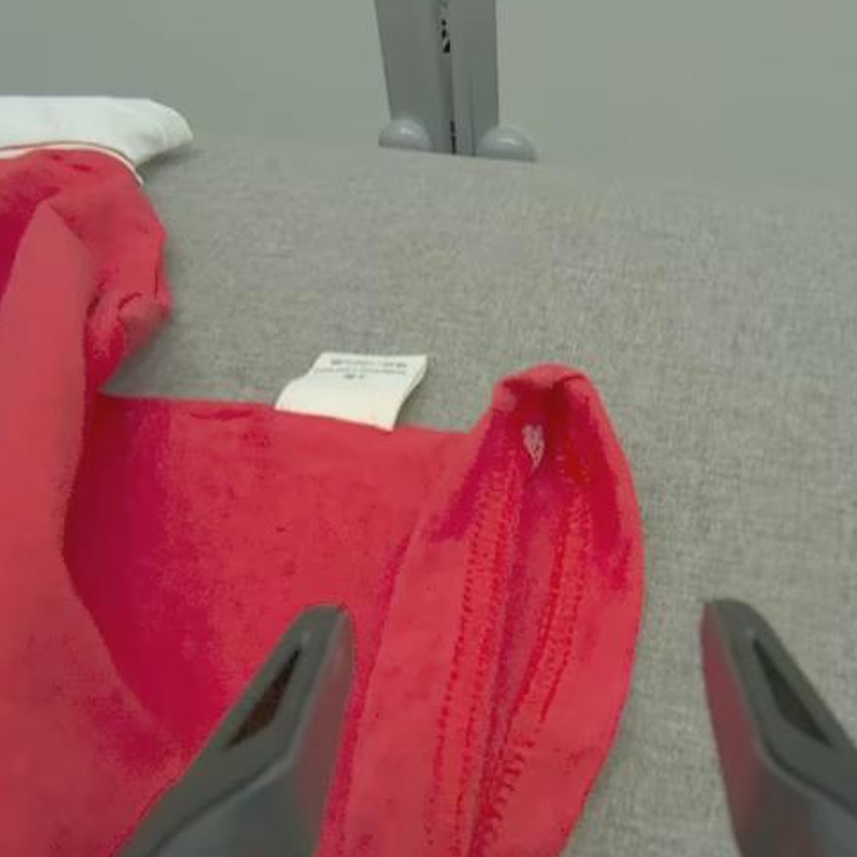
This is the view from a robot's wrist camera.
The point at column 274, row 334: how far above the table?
Its height is 0.0 cm.
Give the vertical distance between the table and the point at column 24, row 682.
Its height is 2.3 cm.
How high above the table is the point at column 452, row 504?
Its height is 2.0 cm.
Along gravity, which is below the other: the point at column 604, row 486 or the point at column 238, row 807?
The point at column 604, row 486 is lower.
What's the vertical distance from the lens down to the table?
The camera is at 13.6 cm.
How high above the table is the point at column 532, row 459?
It's 1.5 cm up.
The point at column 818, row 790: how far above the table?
It's 6.1 cm up.
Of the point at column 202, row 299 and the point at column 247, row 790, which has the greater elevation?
It's the point at column 247, row 790.
